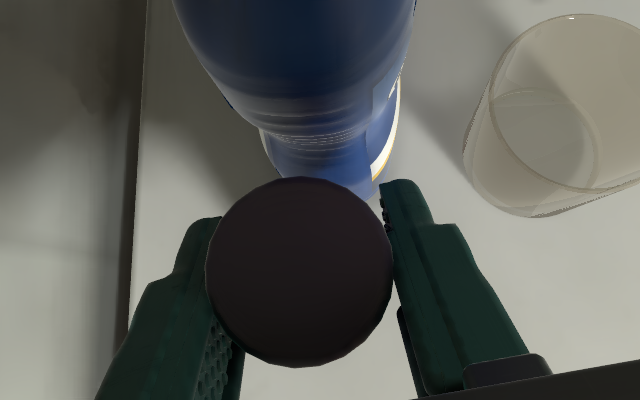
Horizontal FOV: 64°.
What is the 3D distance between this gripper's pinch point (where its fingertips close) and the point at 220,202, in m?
0.148

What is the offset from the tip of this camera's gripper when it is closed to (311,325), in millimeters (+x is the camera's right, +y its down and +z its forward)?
(1, 14, -45)

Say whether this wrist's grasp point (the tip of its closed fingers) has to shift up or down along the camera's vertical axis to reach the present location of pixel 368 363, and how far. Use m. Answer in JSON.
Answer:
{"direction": "down", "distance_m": 0.073}

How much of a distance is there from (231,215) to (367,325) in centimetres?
3.8

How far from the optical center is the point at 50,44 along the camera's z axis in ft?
0.852

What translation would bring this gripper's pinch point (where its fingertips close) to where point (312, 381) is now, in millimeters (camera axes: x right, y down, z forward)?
(-1, 82, 114)

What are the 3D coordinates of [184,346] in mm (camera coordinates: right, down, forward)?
(-26, 28, 99)

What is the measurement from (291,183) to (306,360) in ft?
0.125

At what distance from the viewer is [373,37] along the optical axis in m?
0.114

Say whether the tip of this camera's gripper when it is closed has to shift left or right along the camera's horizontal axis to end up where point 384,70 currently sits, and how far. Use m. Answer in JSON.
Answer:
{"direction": "right", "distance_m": 0.019}

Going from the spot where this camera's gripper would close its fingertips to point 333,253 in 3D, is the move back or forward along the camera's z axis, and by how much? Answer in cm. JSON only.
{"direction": "back", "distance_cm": 4.2}

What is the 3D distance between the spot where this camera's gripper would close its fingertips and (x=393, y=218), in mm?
35

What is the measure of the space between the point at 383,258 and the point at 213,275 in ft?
0.121

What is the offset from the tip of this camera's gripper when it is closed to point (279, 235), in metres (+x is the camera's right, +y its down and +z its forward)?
(-0.006, -0.004, -0.041)

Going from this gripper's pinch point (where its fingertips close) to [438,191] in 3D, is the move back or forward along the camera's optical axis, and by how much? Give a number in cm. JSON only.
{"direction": "forward", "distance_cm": 12.7}

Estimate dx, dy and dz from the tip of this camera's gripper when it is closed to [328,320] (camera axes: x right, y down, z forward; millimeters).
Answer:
(5, 13, -45)

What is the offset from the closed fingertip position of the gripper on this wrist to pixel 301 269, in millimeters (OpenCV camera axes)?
(-1, 3, -42)

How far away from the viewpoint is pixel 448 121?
0.286 meters

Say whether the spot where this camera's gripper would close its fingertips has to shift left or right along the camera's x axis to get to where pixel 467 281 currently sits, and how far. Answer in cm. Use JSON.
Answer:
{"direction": "right", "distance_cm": 3.1}

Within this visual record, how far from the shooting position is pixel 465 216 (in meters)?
0.276
